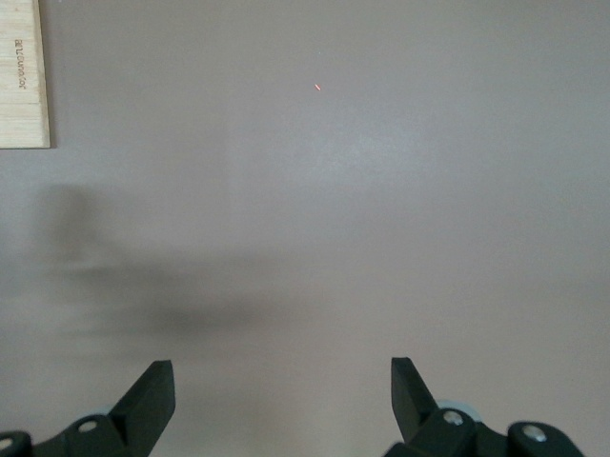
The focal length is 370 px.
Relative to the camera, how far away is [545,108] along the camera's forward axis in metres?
0.582

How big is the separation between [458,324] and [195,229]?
459 mm

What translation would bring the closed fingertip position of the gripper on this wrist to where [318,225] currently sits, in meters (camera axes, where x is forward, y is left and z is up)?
(0.426, -0.029, 0.068)

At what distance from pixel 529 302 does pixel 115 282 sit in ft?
2.235

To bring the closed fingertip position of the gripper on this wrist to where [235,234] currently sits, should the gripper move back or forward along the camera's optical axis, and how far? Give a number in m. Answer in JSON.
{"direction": "forward", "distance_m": 0.423}

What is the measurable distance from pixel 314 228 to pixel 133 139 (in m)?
0.311

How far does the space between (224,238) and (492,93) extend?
1.579ft

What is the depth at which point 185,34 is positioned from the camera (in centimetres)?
55.4

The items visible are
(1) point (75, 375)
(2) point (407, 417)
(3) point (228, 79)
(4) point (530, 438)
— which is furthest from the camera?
(1) point (75, 375)

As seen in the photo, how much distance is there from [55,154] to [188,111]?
0.216m

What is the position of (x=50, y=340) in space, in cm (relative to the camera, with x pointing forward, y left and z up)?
(59.4, 41.8, -18.0)

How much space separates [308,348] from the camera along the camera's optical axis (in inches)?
24.02

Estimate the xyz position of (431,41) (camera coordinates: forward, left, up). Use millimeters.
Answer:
(566, -191, 292)

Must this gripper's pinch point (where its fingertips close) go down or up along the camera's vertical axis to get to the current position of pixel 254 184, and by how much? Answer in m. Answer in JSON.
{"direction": "up", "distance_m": 0.132}

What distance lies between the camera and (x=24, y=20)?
20.70 inches

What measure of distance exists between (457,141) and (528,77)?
150mm

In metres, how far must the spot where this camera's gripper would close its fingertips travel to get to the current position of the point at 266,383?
0.495

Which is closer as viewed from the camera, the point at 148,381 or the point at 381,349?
the point at 148,381

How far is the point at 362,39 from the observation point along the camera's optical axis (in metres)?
0.563

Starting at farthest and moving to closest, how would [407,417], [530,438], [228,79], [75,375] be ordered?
[75,375]
[228,79]
[407,417]
[530,438]

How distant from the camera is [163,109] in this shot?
1.849 ft

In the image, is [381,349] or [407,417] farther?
[381,349]

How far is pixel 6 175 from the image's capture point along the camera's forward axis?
0.566 metres

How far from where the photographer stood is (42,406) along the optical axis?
0.604m

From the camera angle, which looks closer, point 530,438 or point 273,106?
point 530,438

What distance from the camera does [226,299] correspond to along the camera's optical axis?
0.597 m

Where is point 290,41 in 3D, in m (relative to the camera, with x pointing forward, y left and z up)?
(0.560, 0.026, 0.288)
